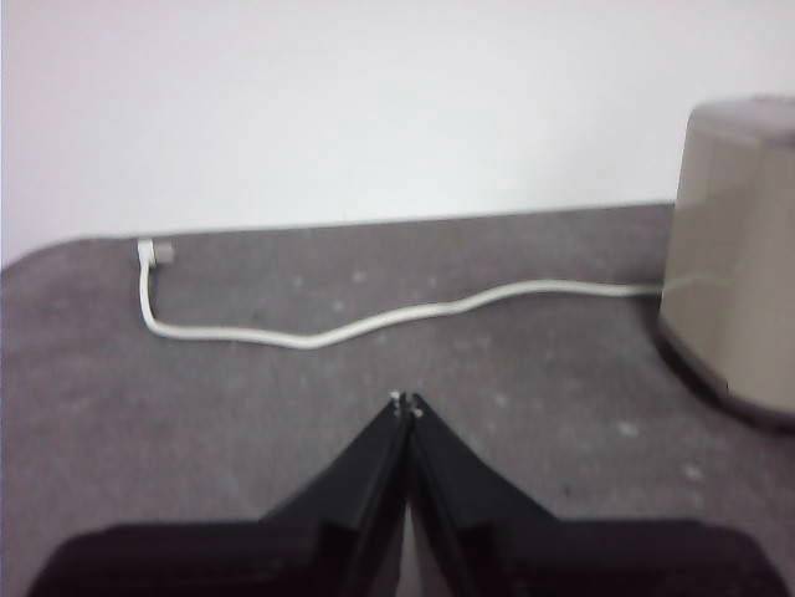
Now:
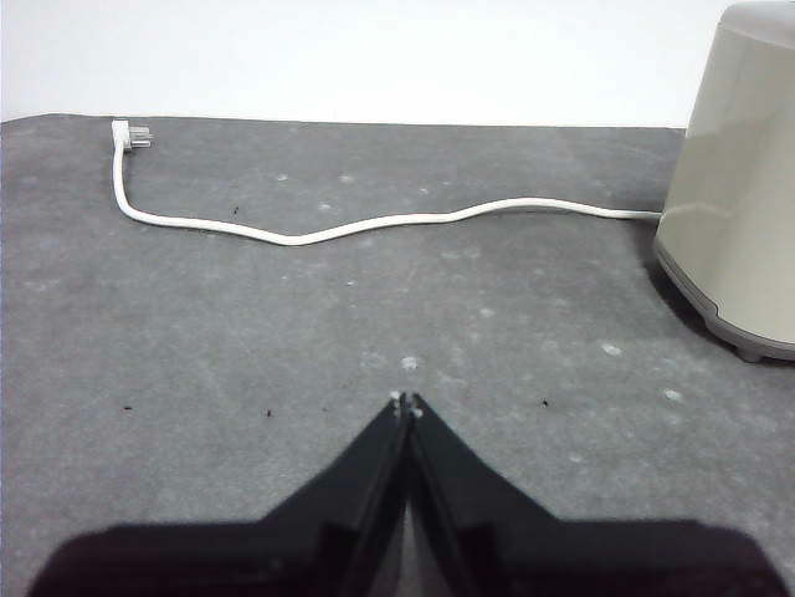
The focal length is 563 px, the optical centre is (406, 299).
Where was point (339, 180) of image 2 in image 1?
[351, 279]
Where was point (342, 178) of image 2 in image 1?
[354, 277]
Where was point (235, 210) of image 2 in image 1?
[254, 316]
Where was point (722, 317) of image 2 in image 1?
[733, 388]
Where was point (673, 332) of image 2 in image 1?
[688, 408]
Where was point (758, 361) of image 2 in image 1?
[775, 431]
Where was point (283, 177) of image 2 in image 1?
[299, 280]
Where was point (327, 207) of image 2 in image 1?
[341, 305]
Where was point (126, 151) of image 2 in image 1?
[151, 268]
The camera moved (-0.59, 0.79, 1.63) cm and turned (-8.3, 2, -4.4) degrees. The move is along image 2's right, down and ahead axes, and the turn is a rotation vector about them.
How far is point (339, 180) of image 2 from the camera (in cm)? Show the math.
In image 1: (351, 279)
Lens distortion: small
With the camera's turn undone = (351, 279) rotated by (8.3, -2, 4.4) degrees = (335, 191)
Disparity in y = 191 - 180 = 11 px
Pixels from centre = 191 - 299 = -108 px
Depth = (focal length * move down - pixels from centre * move ahead) / disparity = (563 * 0.79 - (-108) * 1.63) / 11 = (444.77 - (-176.04)) / 11 = 620.81 / 11 = 56.4 cm
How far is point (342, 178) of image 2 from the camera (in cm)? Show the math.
In image 1: (354, 277)
Lens distortion: small
With the camera's turn undone = (354, 277) rotated by (8.3, -2, 4.4) degrees = (338, 189)
Disparity in y = 189 - 178 = 11 px
Pixels from centre = 189 - 299 = -110 px
Depth = (focal length * move down - pixels from centre * move ahead) / disparity = (563 * 0.79 - (-110) * 1.63) / 11 = (444.77 - (-179.3)) / 11 = 624.07 / 11 = 56.7 cm
